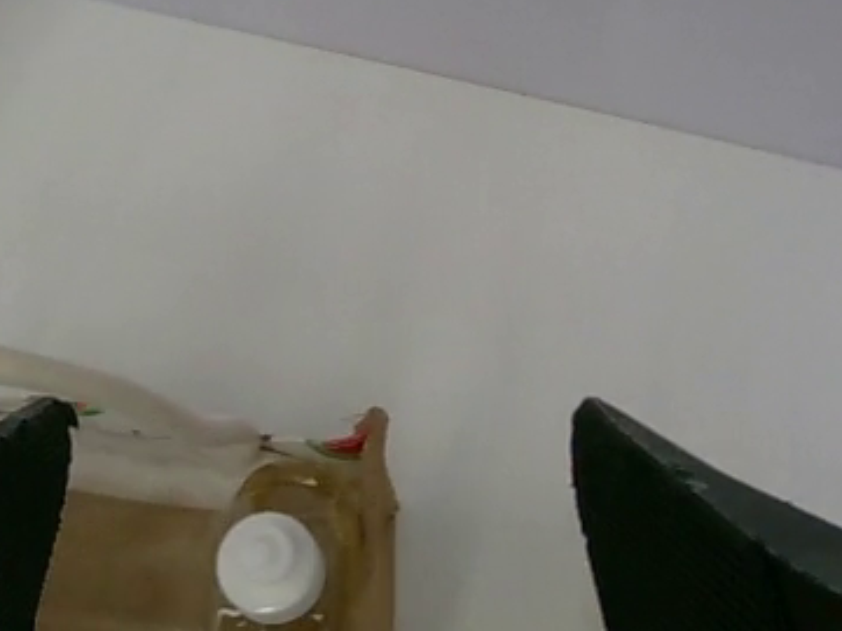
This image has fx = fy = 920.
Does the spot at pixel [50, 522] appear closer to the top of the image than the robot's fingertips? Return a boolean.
False
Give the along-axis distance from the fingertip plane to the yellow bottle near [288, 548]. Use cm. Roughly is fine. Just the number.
3
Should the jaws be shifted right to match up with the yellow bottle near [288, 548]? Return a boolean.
False
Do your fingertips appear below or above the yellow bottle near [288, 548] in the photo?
Above
